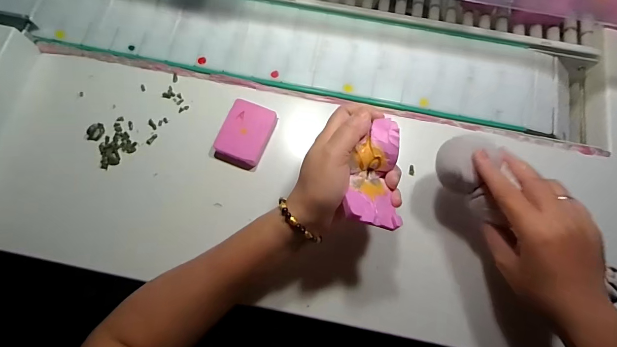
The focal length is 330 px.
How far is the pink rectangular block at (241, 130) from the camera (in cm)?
40.4
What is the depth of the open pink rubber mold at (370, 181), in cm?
30.4
